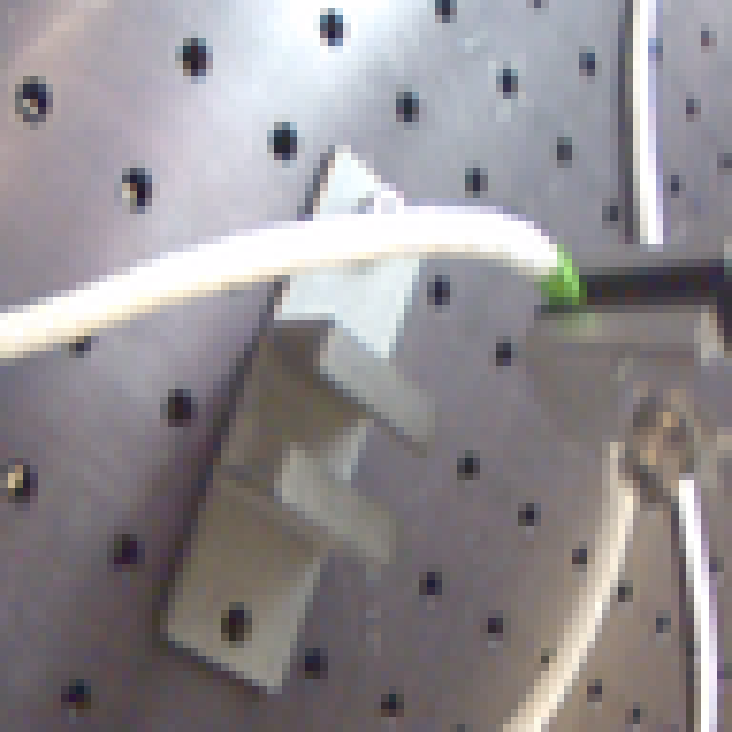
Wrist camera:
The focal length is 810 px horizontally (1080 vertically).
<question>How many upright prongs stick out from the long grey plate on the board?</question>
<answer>Two prongs</answer>
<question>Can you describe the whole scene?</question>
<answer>A grey metal surface covered with rows of small holes fills the view, and a long pale grey piece with raised prongs lies on it. A thick white cable crosses over one end of that piece and reaches a green bit beside a grey and black fixture on the right. More white cables run above and below that fixture, and the picture is rather blurry.</answer>
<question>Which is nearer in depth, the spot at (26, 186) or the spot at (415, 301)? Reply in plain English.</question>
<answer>The nearer one is the spot at (26, 186).</answer>
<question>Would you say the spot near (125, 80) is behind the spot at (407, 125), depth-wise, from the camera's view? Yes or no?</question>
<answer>no</answer>
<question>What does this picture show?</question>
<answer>It shows a grey plate with two prongs on a metal surface full of holes, with white cables around it.</answer>
